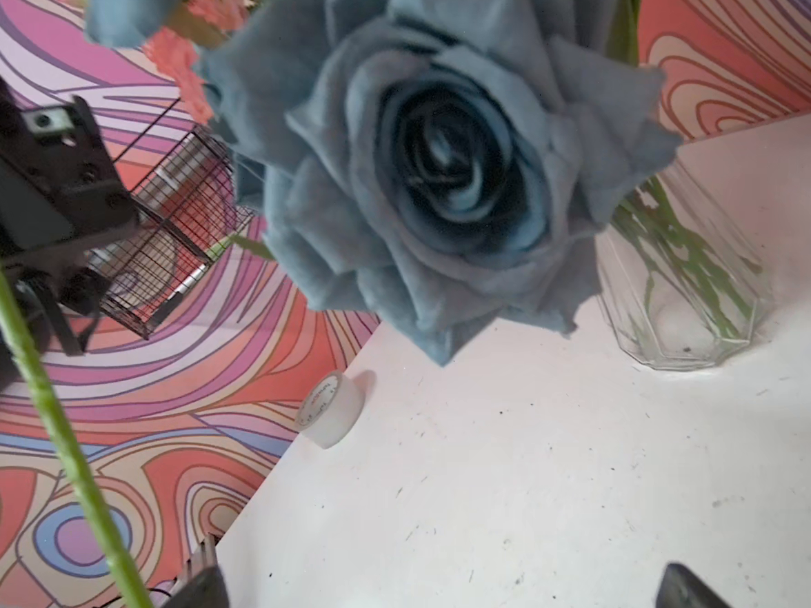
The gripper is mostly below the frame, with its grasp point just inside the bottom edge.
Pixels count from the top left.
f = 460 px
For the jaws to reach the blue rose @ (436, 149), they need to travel 0 centimetres to the left, 8 centimetres up and 3 centimetres forward.
